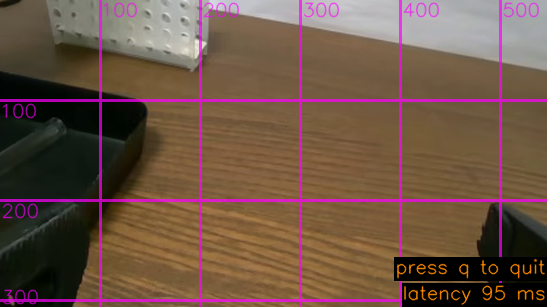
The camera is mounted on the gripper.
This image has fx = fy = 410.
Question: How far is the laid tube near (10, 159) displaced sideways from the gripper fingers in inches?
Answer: Left: 8.9 inches

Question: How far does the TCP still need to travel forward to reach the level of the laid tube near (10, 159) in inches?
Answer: 7.5 inches

